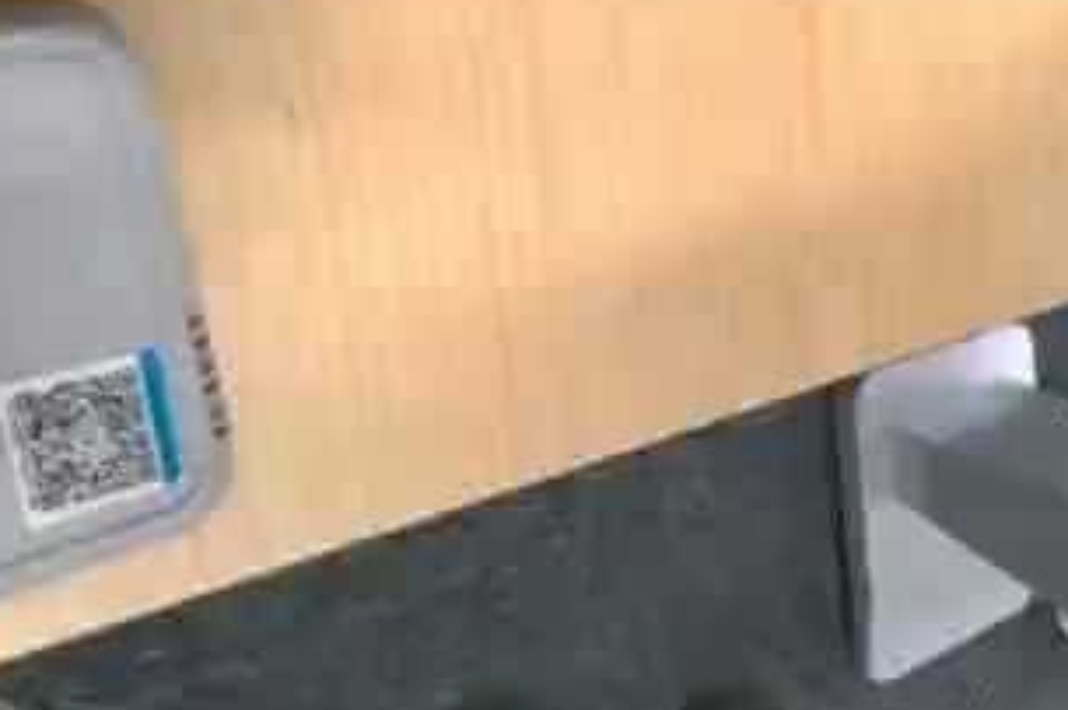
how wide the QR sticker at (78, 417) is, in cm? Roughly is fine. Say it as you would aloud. two centimetres
